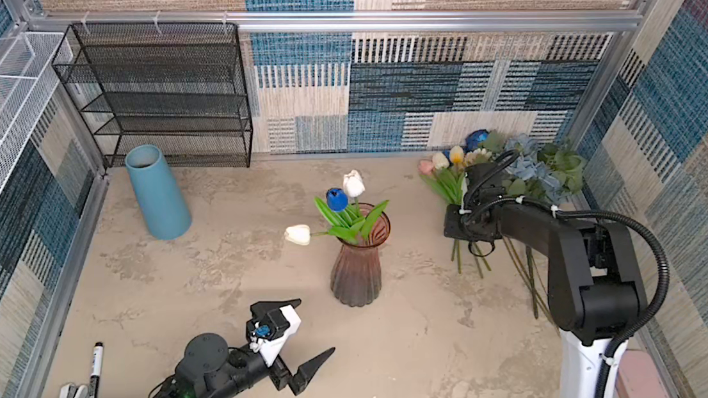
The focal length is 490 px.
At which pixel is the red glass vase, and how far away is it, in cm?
(355, 280), 102.9 cm
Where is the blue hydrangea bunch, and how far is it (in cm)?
(536, 169), 108.3 cm
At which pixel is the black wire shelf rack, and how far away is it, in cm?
(175, 92), 112.7 cm
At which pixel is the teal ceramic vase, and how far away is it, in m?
(168, 216), 1.050 m
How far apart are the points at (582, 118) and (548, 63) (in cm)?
18.3
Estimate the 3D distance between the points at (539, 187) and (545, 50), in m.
0.30
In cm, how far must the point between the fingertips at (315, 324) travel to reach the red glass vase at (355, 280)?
26.5
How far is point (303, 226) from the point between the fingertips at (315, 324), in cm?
15.9
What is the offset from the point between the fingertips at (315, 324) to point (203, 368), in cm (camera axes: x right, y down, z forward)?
-14.3, 1.6, -16.2
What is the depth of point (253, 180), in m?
1.19
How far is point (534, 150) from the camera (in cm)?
113.8
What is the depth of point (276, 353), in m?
0.69
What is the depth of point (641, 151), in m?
1.00
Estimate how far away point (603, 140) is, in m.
1.14
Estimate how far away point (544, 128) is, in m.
1.24
